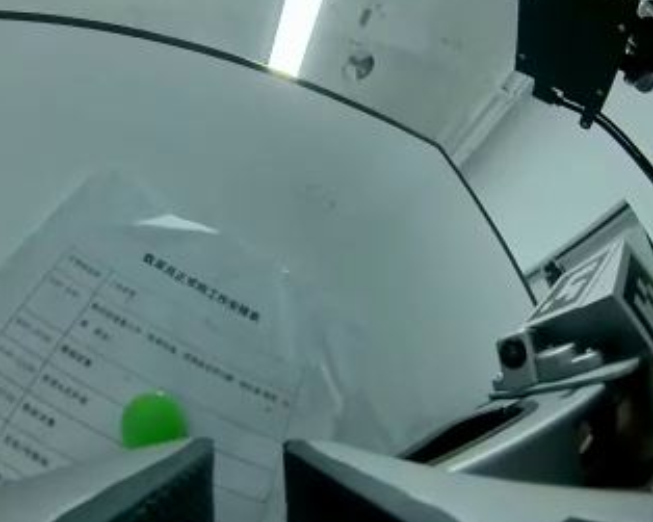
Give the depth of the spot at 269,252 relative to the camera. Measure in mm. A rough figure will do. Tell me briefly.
About 215 millimetres.
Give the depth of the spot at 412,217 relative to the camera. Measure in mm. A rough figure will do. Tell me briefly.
About 385 millimetres.
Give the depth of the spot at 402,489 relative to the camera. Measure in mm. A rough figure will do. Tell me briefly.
About 66 millimetres.
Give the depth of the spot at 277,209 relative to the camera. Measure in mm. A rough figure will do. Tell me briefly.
About 248 millimetres.
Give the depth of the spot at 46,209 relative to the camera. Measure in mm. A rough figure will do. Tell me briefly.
About 134 millimetres.
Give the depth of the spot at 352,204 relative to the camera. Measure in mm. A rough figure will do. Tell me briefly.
About 318 millimetres.
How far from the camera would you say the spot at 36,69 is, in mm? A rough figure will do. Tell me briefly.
Depth: 182 millimetres.
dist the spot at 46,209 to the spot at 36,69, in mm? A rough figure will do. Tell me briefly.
~178 millimetres
